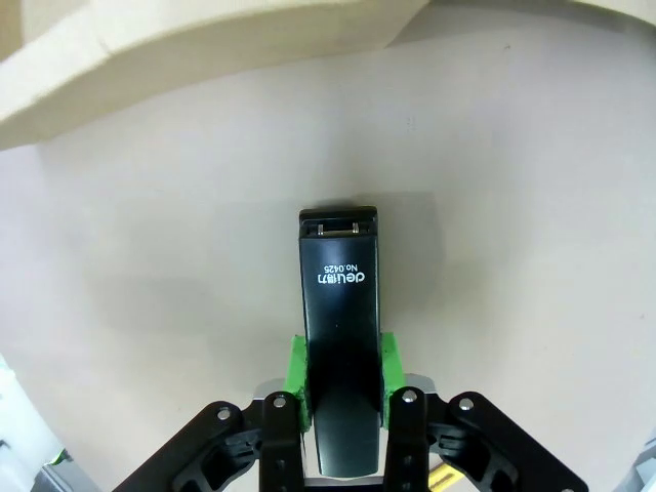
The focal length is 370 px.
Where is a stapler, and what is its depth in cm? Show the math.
Position in the image: (340, 338)
Opposite edges: (306, 343), (381, 340)
Size in the image = sqrt((381 - 306)**2 + (343 - 340)**2) = 75 px
True size ~ 2.7 cm
Distance = focal length * true size / size in the image = 370 * 2.7 / 75 = 13.3 cm
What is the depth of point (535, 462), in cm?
7.2
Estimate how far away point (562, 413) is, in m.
0.218
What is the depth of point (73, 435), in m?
0.253
